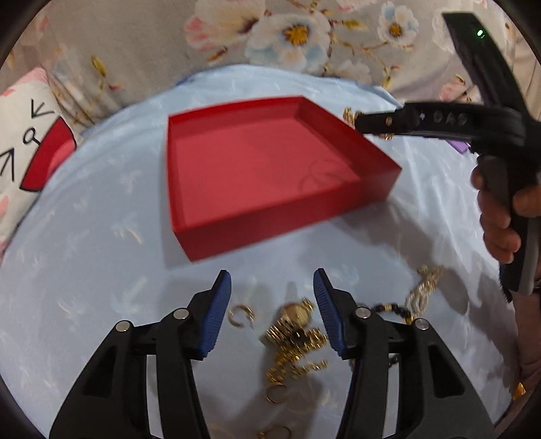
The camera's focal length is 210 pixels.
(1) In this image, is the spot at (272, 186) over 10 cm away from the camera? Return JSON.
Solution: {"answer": true}
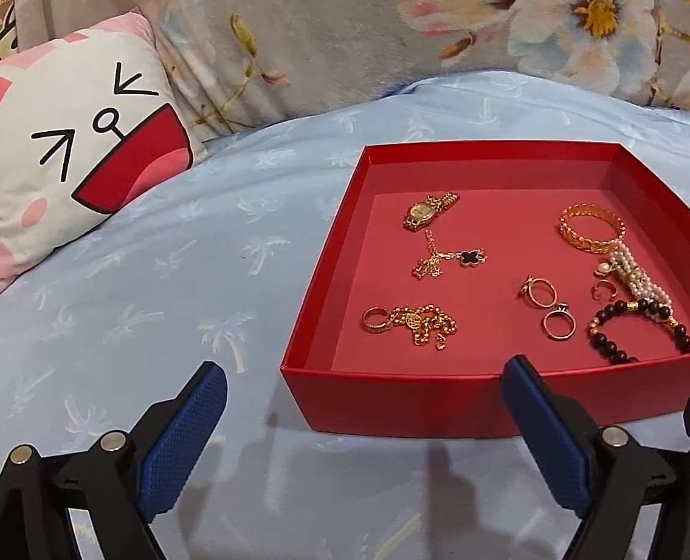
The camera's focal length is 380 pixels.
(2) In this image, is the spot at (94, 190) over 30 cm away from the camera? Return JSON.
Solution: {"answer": true}
